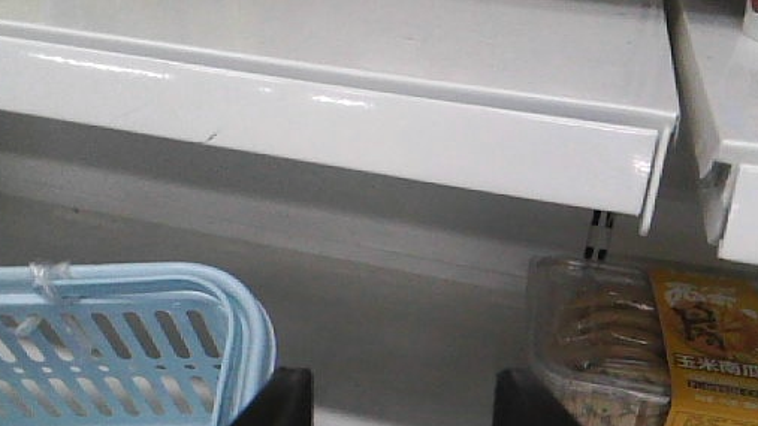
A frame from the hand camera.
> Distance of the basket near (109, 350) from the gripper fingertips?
Distance from the fingertips to the basket near (109, 350): 346 mm.
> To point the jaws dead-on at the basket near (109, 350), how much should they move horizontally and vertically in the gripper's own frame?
The alignment correction needed for the basket near (109, 350) in gripper coordinates is 166 mm left and 140 mm down.
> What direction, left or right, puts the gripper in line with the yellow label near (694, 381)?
Relative to the end effector, the yellow label near (694, 381) falls on the right.
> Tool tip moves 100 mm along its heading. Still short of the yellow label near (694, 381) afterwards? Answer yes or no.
yes
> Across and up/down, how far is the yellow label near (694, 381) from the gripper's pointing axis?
The sideways and vertical offset from the gripper's axis to the yellow label near (694, 381) is 172 mm right and 168 mm down.
